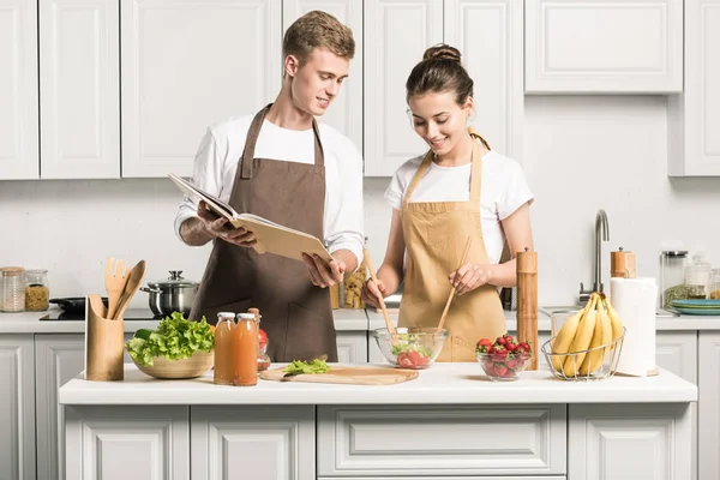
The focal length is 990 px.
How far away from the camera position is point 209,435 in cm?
244

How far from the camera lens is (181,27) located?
4332 mm

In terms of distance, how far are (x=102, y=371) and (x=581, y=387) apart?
3.92 feet

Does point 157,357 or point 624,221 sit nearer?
point 157,357

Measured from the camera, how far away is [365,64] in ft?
14.3

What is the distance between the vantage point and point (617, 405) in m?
2.44

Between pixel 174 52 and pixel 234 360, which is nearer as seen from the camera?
pixel 234 360

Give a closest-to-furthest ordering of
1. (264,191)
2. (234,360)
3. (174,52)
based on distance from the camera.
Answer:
(234,360) → (264,191) → (174,52)

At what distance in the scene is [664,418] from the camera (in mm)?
2436

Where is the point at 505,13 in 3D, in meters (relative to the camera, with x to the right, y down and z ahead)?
(0.65, -1.00, 4.38)

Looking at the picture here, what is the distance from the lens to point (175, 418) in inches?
95.7

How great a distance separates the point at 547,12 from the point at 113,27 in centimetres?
192

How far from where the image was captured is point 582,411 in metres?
2.43

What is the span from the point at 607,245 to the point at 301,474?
257 centimetres

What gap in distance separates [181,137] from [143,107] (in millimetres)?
213

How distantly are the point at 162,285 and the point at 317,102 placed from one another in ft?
5.06

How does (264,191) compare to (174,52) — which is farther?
(174,52)

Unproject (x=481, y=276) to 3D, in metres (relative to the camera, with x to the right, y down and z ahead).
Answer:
(0.36, 0.11, 2.92)

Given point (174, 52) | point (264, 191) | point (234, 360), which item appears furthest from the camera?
point (174, 52)

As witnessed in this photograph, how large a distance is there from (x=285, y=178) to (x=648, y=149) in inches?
94.2

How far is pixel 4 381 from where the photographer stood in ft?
13.6

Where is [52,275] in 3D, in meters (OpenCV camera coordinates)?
(-1.49, 0.17, 4.77)

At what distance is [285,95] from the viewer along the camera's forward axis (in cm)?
310
